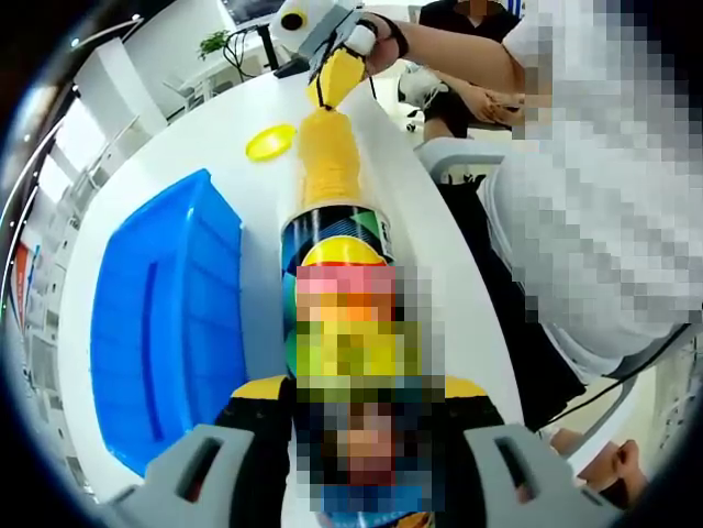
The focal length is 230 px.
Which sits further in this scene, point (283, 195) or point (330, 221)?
point (283, 195)

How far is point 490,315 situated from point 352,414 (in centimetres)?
12.3

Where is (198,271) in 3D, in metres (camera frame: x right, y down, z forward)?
(-0.100, 0.002, 0.119)

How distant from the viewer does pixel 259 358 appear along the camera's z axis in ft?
0.499

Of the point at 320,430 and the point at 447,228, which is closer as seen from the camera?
the point at 320,430

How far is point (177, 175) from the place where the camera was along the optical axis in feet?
0.895

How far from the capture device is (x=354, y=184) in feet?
0.423

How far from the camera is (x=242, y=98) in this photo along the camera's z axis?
1.196 feet

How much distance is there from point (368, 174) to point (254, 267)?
13.6cm

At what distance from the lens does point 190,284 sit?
0.354 feet

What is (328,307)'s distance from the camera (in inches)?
3.59

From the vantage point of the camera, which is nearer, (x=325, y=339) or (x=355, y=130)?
(x=325, y=339)

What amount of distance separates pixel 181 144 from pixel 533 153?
0.597 m

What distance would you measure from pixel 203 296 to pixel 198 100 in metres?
2.471

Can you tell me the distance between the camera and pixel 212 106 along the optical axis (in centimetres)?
39.0

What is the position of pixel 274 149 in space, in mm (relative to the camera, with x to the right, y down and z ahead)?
(-106, -148, 247)

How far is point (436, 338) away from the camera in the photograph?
0.145 metres

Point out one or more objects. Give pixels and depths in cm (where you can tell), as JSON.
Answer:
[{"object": "yellow lid", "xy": [270, 142], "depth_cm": 25.5}, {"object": "chip container", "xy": [335, 237], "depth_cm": 10.5}, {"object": "blue box", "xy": [165, 319], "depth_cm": 16.8}, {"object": "white shirt", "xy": [593, 209]}, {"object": "white table", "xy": [176, 143]}]
